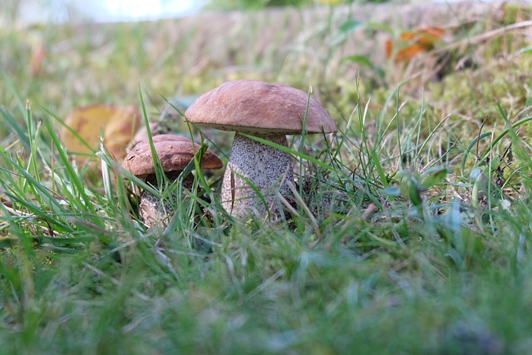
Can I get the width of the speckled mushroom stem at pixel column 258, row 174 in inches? 1.5 inches
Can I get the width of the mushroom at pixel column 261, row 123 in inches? 3.1 inches
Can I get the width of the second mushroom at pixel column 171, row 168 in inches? 2.0 inches
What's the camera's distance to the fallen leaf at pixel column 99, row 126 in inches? 21.6 inches
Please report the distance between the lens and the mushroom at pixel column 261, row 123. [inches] 14.5 inches
